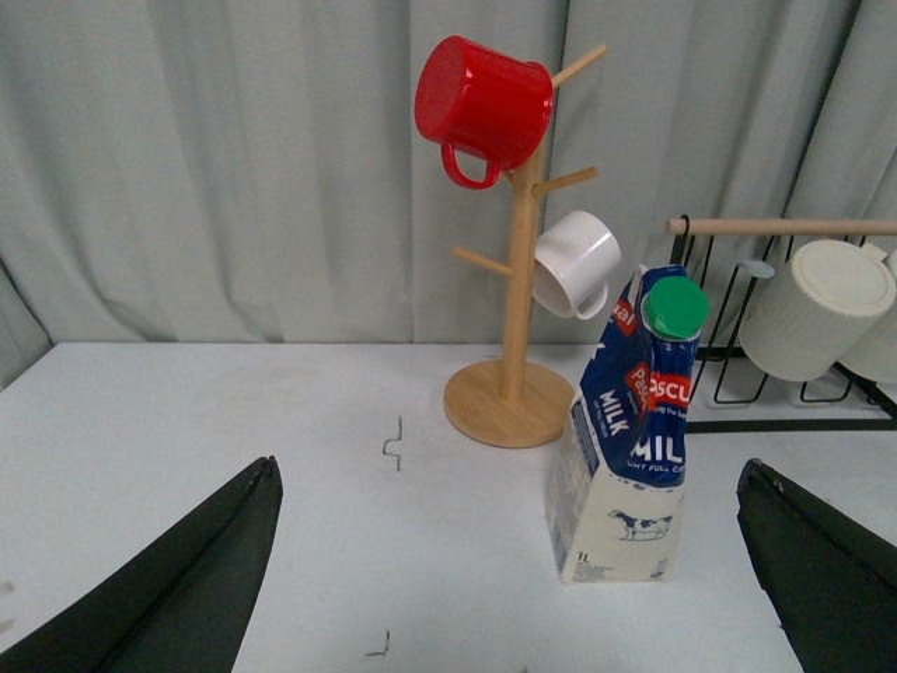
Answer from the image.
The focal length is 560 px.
Suppose a radar at the camera lens pinged once. Would the echo off the green cap at [677, 307] arrive after the echo off the wooden mug tree?
1) no
2) yes
-> 1
Which side of the white mug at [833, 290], left or right in the image, would need padding to protect it from a sideways knock against the wooden mug tree?
1) left
2) right
-> 1
Using a depth slice that isolates whichever of the wooden mug tree and the green cap at [677, 307] is nearer, would the slice contain the green cap at [677, 307]?
1) no
2) yes
-> 2
Suppose someone at the camera is told the white mug is leftward of the green cap at [677, 307]. Were they told the truth?
1) yes
2) no
-> 2
Should the camera pan left to bring the green cap at [677, 307] to the centre of the shot?
1) yes
2) no
-> 2
Gripper shoves the cup sideways, camera view: which way does it go, right or left?
1) right
2) left
-> 1
